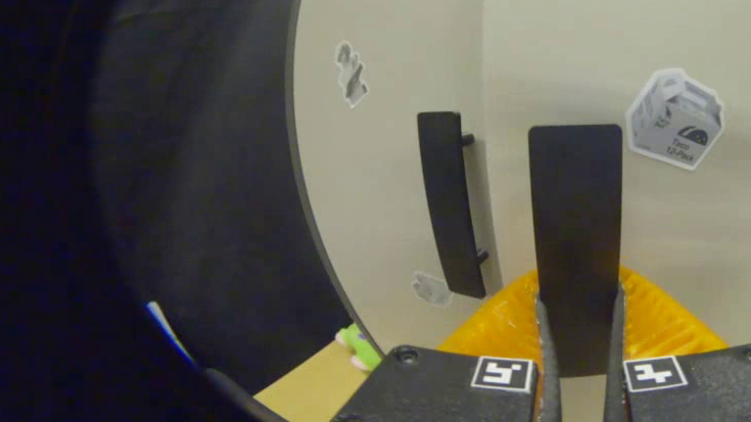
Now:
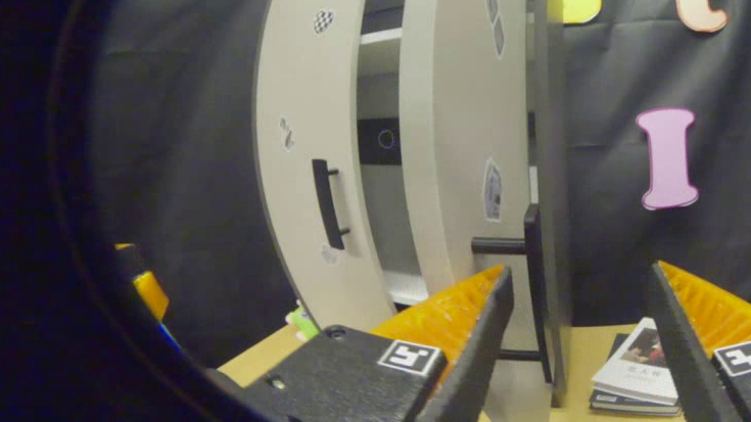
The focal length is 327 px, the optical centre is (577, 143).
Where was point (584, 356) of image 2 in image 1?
hidden
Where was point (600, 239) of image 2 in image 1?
hidden
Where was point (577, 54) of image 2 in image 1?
hidden
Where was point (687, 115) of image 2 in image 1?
out of view
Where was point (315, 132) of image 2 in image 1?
[423, 61]
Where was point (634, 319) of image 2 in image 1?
out of view
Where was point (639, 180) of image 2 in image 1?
out of view
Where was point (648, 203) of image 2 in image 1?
out of view
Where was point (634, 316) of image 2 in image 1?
out of view
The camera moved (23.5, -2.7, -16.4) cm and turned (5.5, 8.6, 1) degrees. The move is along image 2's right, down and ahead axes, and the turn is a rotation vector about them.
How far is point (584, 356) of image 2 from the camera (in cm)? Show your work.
In image 1: hidden, so can't triangulate
Estimated depth ≈ 60.0 cm
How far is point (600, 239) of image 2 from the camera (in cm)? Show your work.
In image 1: hidden, so can't triangulate
Estimated depth ≈ 88.6 cm
